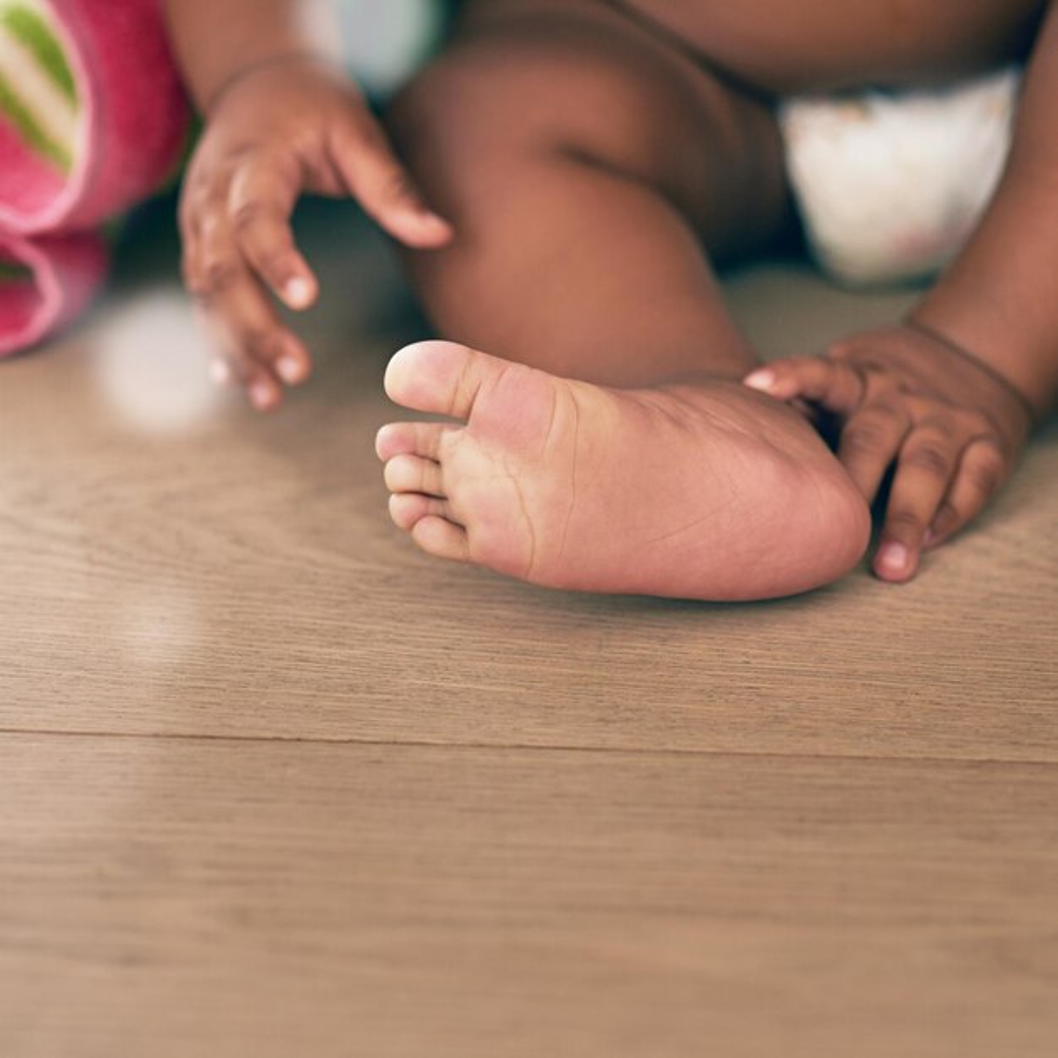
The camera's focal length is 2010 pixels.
Question: Let me know the depth of the white diaper.
a) 8.2 cm
b) 66.6 cm
c) 16.4 cm
d) 33.1 cm
Answer: b) 66.6 cm

